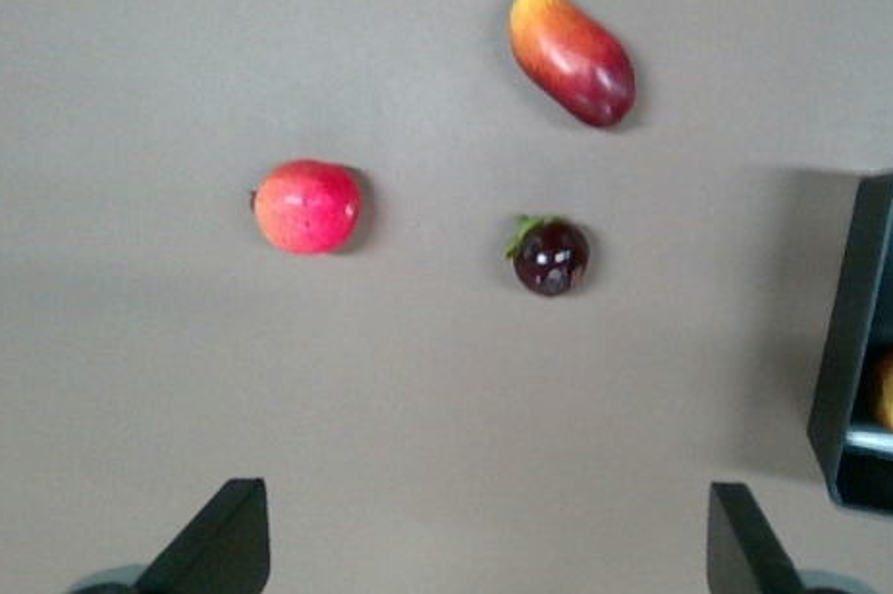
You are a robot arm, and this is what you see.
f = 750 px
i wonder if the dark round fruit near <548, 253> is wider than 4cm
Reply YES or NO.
YES
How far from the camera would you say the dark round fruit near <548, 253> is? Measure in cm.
roughly 56.4cm
